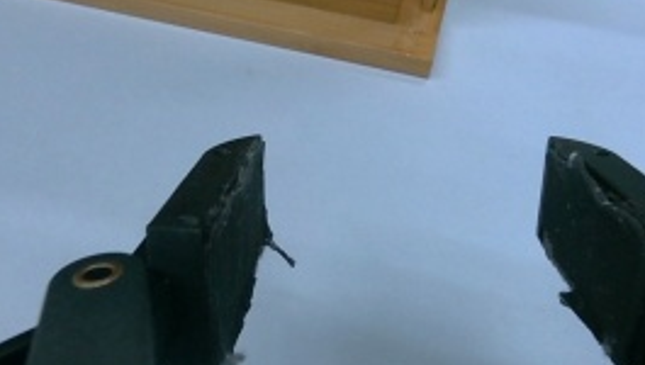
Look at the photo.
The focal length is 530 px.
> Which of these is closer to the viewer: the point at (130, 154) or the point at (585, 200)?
the point at (585, 200)
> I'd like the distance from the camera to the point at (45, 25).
23.2 centimetres
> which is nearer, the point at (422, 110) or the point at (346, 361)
the point at (346, 361)
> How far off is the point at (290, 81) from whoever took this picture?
21.4 centimetres
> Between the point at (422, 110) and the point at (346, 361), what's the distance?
10.3 centimetres
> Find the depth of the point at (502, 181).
18.7 centimetres
